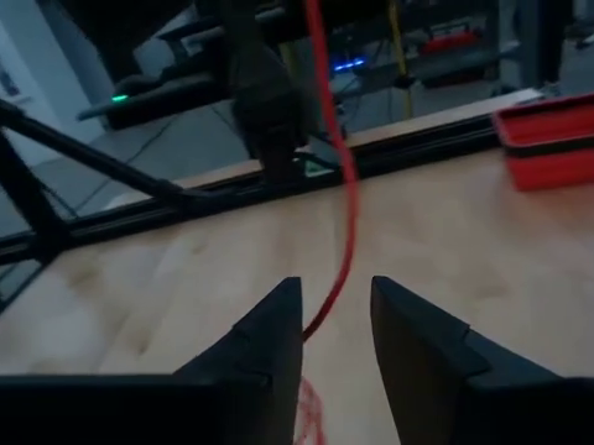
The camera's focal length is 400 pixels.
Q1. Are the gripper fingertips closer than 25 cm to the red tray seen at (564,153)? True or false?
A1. false

